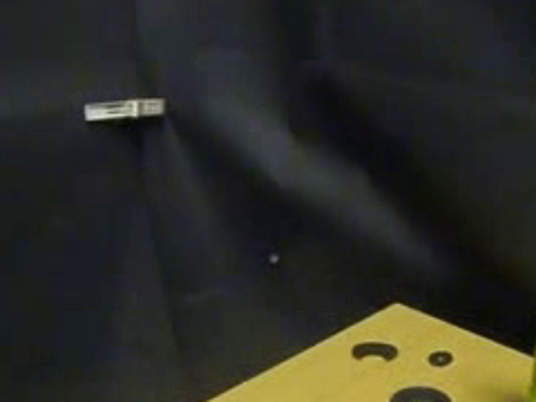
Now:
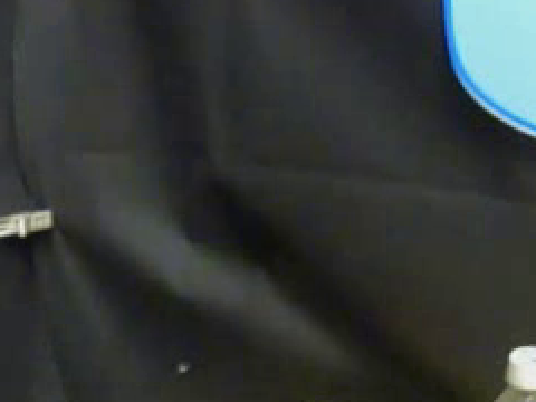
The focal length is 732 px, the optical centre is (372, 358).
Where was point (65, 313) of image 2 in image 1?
[167, 195]
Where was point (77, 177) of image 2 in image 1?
[189, 69]
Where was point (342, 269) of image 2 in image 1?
[435, 173]
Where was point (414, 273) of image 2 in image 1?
[502, 181]
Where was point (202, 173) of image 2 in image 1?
[310, 75]
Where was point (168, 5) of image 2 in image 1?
out of view
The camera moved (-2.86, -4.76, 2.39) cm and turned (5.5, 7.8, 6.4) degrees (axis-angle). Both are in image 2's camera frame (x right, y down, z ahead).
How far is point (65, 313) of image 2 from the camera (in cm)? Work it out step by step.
Match in image 1: (167, 195)
Lens distortion: too large to triangulate
Estimated depth ~ 87.0 cm
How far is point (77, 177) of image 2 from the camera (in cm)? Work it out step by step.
Match in image 1: (189, 69)
Lens distortion: too large to triangulate
Estimated depth ~ 81.1 cm
